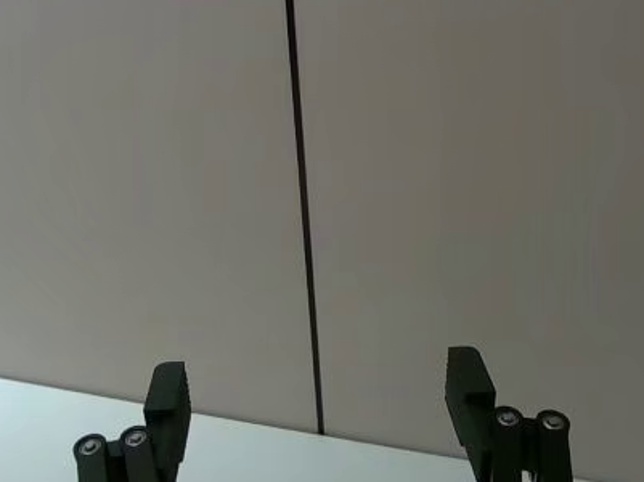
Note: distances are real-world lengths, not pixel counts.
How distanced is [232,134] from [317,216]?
0.224 feet

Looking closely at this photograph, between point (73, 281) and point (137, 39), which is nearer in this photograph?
point (137, 39)

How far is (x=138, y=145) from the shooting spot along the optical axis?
374 mm

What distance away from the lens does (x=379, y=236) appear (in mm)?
366

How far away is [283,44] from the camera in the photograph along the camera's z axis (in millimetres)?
315

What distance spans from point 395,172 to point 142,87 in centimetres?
15.1

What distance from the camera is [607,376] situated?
37.8 cm

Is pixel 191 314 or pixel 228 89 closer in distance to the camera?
pixel 228 89

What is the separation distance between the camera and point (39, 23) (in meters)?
0.344

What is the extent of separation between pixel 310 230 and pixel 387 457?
7.39 inches

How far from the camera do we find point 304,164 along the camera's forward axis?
1.158 ft

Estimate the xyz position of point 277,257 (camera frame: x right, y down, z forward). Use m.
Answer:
(-0.028, 0.010, 0.396)

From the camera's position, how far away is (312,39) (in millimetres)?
309

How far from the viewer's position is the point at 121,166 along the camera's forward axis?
38.6cm

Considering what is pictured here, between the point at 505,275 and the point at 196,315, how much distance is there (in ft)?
0.689

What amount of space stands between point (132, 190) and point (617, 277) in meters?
0.285

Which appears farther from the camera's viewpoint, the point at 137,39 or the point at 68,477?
the point at 68,477

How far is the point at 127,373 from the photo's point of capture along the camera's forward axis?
49.7cm

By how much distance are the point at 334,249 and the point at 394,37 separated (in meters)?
0.135

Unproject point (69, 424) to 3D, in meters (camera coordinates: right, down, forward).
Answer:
(-0.196, 0.142, 0.496)

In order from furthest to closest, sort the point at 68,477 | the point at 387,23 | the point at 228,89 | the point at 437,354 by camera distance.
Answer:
the point at 68,477
the point at 437,354
the point at 228,89
the point at 387,23

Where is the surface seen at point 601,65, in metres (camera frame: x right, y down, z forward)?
(0.124, -0.078, 0.279)

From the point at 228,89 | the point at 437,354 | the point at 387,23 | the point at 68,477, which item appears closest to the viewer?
the point at 387,23
